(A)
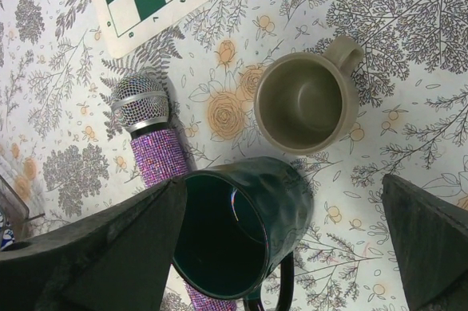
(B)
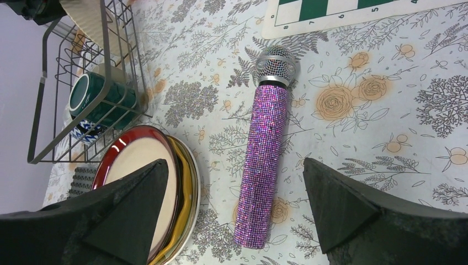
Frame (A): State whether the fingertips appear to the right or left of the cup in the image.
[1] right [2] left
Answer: 2
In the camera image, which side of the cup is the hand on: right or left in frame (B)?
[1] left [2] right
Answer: 2
